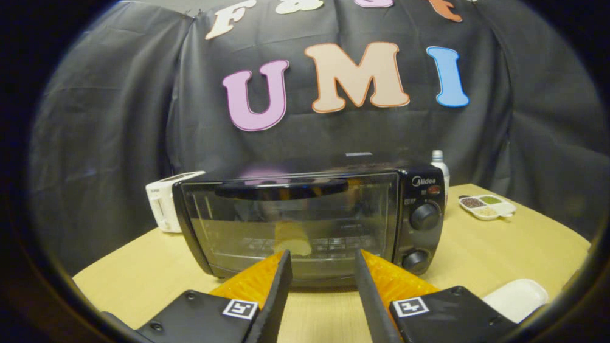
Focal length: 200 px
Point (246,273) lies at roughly 10cm from the camera.
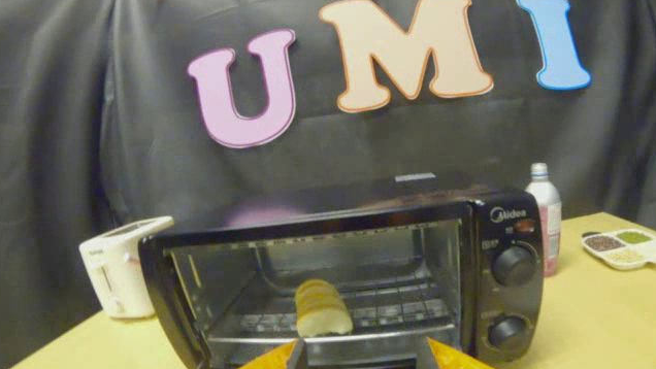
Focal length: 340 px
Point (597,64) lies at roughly 59cm from the camera.
